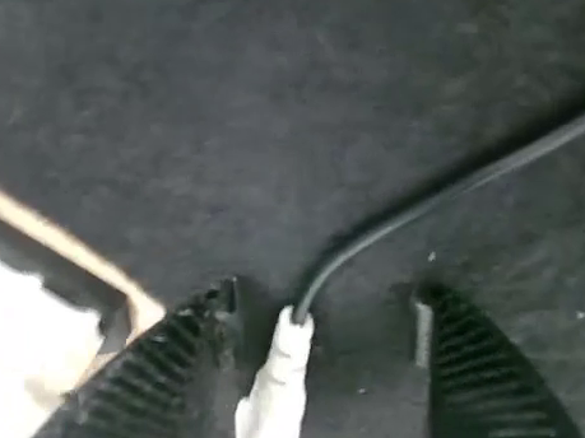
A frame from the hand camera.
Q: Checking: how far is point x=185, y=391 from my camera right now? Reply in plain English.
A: It's 9.8 cm away.
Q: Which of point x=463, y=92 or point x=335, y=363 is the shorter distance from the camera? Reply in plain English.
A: Point x=463, y=92 is closer.
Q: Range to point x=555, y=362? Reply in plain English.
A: Close to 12.0 cm.
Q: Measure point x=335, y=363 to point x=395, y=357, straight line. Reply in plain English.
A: It's about 1.4 cm.
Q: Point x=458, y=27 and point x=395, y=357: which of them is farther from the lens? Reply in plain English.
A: The more distant is point x=395, y=357.
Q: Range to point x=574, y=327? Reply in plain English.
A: Depth: 11.4 cm.
